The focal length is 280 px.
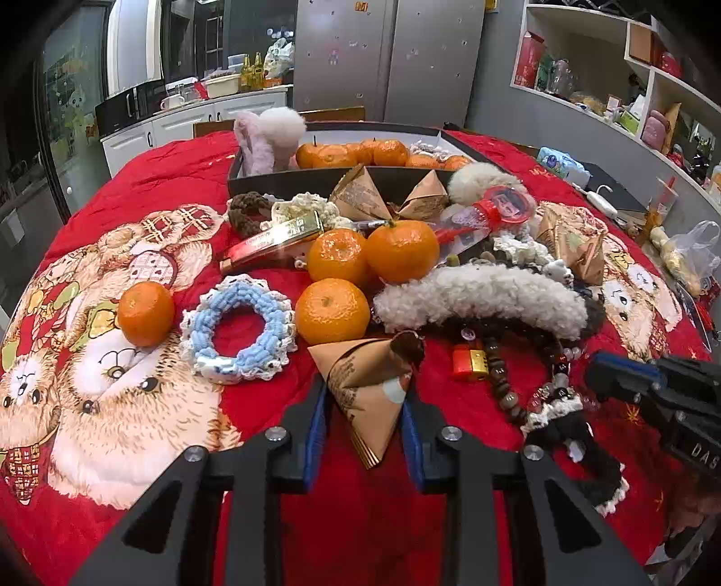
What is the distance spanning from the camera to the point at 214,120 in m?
1.19

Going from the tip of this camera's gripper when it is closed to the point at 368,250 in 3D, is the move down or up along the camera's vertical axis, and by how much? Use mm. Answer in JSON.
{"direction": "up", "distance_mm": 65}

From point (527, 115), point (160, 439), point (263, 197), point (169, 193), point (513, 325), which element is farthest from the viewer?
point (527, 115)

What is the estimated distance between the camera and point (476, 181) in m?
0.20

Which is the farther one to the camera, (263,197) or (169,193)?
(169,193)

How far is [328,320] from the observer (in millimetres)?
126

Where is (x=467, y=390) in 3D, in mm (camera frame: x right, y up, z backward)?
(54, -41, -129)

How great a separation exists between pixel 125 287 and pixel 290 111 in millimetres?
234

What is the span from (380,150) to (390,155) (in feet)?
0.04

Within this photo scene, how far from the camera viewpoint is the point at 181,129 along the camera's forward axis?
1.14 meters

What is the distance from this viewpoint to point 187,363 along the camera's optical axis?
0.12 metres

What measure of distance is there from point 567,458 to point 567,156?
29.95 inches

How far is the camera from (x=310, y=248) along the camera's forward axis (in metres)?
0.16

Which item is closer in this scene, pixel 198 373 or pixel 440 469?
pixel 440 469

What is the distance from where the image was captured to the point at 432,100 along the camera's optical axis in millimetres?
1048

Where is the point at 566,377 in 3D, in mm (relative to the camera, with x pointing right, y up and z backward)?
(115, -38, -120)

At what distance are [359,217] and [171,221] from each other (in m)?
0.18

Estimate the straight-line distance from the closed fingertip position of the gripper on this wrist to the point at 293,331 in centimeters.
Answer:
4.2

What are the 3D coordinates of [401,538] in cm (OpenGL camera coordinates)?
(1.6, -9.2, -8.1)

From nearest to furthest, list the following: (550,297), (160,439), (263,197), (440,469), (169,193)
(440,469), (160,439), (550,297), (263,197), (169,193)

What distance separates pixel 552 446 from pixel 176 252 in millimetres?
272

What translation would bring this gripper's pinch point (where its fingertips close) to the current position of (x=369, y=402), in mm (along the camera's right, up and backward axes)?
(3, 2, 38)

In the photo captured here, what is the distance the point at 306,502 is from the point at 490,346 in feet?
0.40

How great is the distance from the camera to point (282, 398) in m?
0.12

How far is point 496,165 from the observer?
290 millimetres

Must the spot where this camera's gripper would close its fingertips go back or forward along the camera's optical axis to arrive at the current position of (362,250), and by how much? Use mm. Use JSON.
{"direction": "forward", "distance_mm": 20}

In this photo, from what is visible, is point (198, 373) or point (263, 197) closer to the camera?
point (198, 373)
